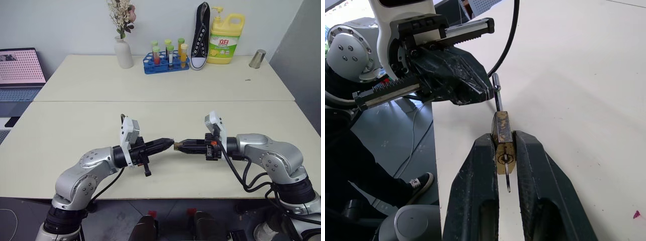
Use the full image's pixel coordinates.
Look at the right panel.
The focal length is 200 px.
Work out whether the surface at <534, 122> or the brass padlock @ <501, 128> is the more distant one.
The surface at <534, 122>
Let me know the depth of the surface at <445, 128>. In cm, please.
30.2 centimeters
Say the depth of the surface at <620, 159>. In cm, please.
16.8 centimeters
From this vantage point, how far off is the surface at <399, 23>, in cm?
13.7 centimeters
